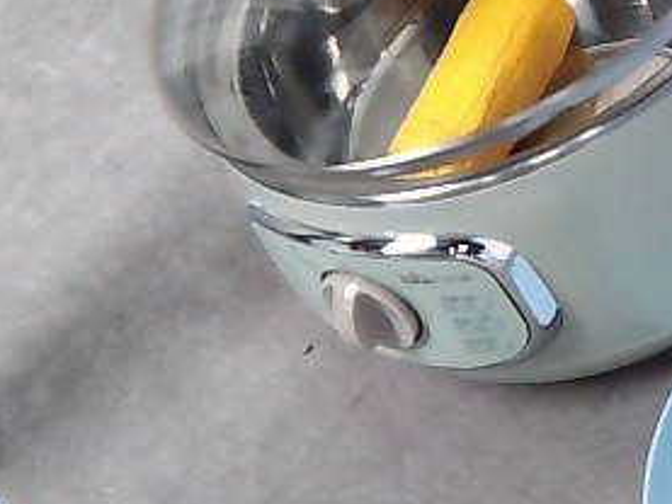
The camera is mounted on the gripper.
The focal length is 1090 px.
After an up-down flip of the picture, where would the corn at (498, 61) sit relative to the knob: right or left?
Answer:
right
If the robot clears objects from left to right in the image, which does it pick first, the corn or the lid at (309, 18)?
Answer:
the lid
